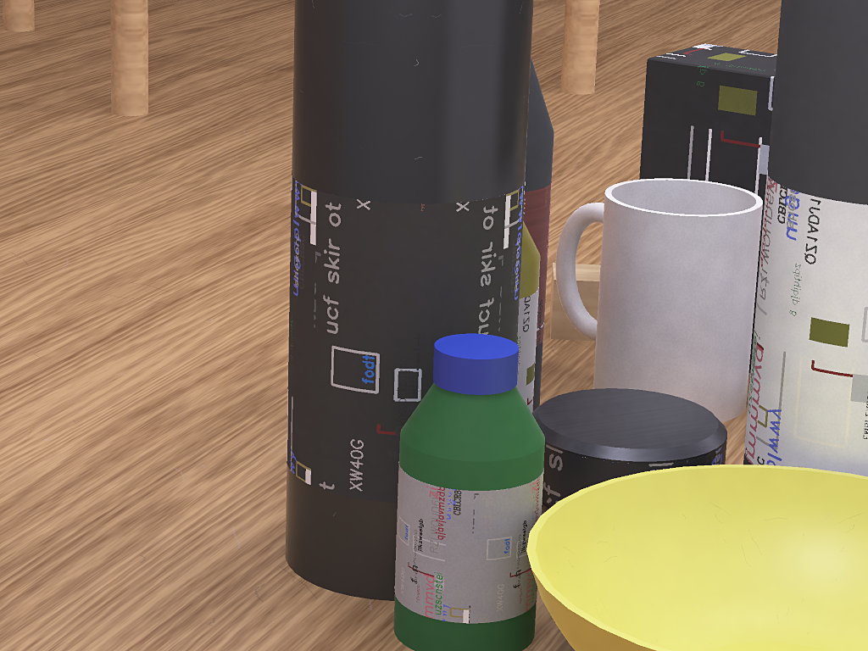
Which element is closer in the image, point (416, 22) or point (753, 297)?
point (416, 22)

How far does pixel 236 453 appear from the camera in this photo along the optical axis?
3.208 feet

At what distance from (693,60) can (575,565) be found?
1.290ft

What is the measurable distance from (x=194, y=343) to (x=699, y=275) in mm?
273

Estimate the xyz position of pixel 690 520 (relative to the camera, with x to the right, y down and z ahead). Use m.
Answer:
(0.097, 0.074, 0.828)

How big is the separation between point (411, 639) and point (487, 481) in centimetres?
7.0

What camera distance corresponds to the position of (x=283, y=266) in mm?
1273

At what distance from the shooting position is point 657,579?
812 millimetres

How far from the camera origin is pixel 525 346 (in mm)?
942

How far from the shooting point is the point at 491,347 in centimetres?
77.6

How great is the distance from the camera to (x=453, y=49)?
0.773m

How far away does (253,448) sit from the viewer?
0.984m

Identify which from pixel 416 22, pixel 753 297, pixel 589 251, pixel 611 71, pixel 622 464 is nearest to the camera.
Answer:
pixel 416 22

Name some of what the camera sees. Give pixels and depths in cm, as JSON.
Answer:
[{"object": "mug", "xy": [670, 288], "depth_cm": 101.4}]

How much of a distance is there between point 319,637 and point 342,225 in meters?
0.150

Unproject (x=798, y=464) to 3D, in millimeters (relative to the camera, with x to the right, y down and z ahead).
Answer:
(141, 54, 848)

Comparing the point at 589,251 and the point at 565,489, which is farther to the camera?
the point at 589,251

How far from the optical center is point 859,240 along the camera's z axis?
2.670ft
